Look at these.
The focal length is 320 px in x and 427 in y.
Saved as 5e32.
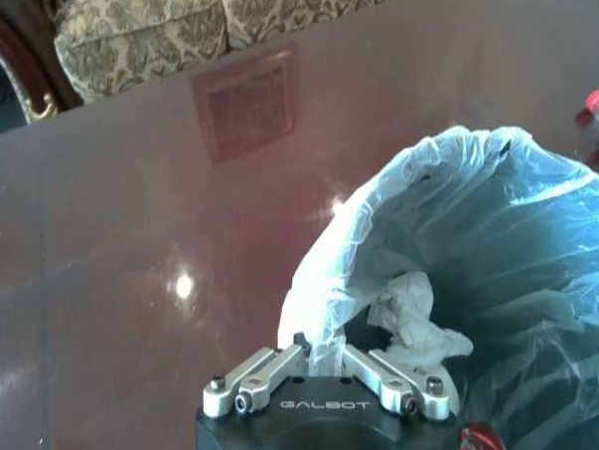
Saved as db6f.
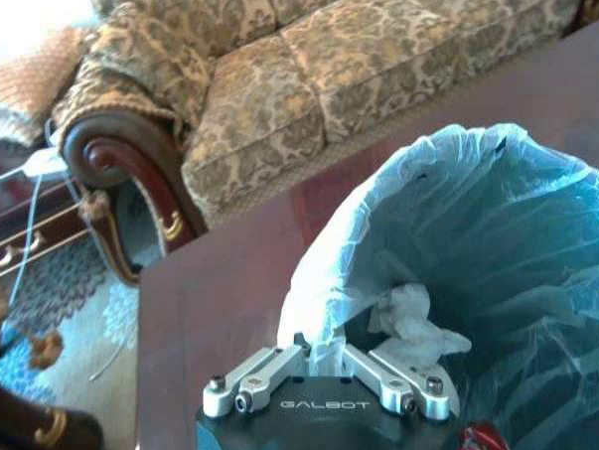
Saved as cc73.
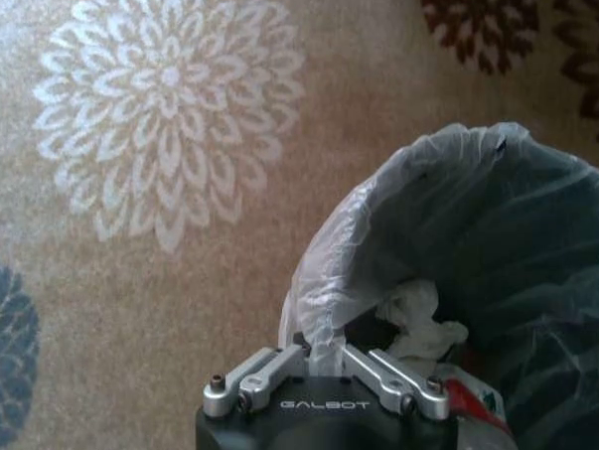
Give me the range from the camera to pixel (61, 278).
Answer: 488 millimeters
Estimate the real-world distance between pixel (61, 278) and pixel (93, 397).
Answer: 147 millimeters
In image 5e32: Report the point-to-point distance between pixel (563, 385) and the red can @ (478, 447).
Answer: 75 millimeters
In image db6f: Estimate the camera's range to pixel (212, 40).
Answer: 1448 millimeters
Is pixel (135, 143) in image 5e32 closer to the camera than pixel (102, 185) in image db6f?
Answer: Yes
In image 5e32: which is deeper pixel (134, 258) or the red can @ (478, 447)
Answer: Pixel (134, 258)
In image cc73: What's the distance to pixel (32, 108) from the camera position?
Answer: 568 millimeters
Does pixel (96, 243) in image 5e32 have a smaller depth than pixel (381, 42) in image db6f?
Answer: Yes
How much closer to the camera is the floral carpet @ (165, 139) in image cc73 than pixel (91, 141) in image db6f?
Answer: 447 millimeters
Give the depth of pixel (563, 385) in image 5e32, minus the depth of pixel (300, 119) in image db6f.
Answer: -887 millimeters
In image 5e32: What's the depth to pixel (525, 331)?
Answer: 275 millimeters
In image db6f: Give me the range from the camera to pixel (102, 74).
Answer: 1071 millimeters
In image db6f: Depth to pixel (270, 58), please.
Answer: 1340 millimeters
